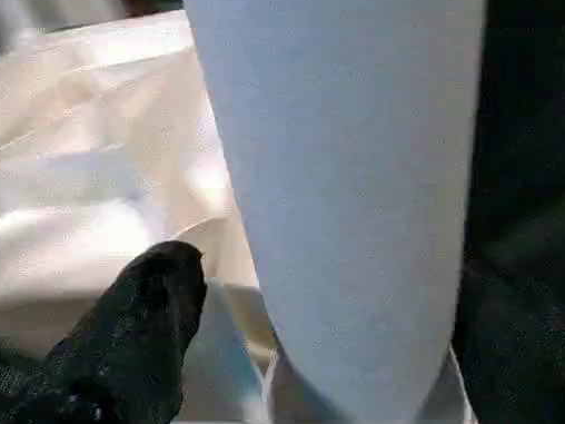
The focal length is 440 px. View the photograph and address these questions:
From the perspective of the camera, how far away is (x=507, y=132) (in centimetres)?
33.2

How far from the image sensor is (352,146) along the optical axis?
0.207 feet

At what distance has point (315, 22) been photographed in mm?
55

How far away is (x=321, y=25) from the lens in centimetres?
5.5

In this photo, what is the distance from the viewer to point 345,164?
6.4 centimetres

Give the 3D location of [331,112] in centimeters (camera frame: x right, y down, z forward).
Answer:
(0.7, -1.3, 6.1)

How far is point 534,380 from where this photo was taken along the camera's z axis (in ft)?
0.220

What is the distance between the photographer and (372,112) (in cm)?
6.1

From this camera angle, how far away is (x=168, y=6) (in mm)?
802

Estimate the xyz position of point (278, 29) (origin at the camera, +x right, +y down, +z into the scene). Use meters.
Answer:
(-0.001, -0.023, 0.057)

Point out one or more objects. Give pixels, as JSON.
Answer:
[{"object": "socketed leg", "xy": [343, 180]}]
